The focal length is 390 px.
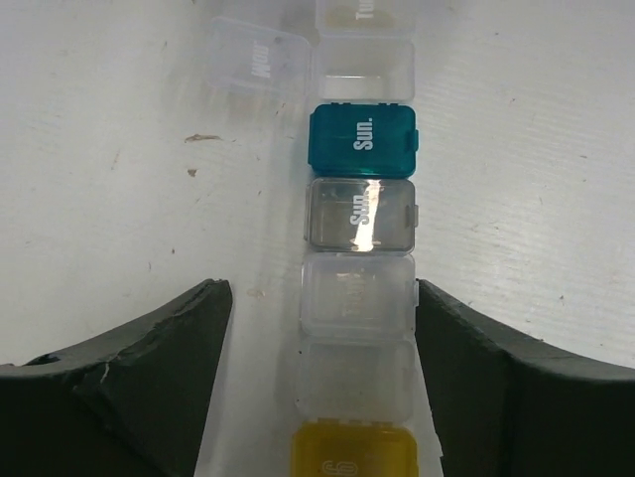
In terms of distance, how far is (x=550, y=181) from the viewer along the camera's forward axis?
16.1cm

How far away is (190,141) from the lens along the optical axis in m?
0.17

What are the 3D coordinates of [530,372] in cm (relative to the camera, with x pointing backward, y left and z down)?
(-6.6, -3.7, 2.2)

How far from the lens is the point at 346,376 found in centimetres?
13.3

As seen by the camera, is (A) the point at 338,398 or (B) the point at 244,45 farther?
(B) the point at 244,45

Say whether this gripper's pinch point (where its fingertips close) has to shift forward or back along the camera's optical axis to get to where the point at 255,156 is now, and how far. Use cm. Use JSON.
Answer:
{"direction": "forward", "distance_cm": 2.1}

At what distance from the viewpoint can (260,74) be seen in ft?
0.58

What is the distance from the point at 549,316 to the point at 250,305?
4.70 inches

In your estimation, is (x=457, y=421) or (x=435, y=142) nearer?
(x=457, y=421)

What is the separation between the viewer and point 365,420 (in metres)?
0.13

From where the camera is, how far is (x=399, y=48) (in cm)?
17.4

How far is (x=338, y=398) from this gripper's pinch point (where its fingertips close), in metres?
0.04

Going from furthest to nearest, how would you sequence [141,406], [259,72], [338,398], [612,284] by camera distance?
[259,72] → [612,284] → [338,398] → [141,406]

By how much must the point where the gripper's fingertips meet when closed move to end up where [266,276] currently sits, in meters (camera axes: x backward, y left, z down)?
(-0.012, 0.021, -0.004)

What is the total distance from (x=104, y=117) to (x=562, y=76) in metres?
0.21

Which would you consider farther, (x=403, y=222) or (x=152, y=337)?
(x=403, y=222)

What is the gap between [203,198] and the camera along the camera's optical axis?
0.17 meters

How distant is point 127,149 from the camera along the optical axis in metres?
0.17

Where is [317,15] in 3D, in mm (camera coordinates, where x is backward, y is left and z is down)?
(-179, 0, -105)

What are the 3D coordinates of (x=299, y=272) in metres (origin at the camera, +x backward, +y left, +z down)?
(-0.161, 0.008, 0.013)

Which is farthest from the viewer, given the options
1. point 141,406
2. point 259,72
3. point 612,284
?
point 259,72

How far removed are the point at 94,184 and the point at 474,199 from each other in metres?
0.17

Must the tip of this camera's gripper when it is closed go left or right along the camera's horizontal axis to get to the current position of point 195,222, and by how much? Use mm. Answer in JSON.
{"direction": "left", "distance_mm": 53}

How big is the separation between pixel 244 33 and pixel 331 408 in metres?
0.17

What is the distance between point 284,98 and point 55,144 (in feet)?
0.35

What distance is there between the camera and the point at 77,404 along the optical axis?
60mm

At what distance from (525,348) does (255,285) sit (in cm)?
10.5
